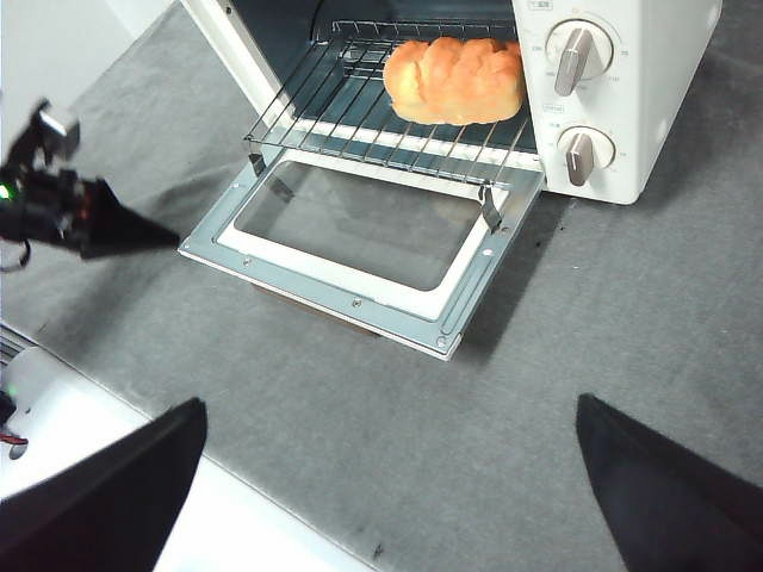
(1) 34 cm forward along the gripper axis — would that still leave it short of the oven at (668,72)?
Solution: nope
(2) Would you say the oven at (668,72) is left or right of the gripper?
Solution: right
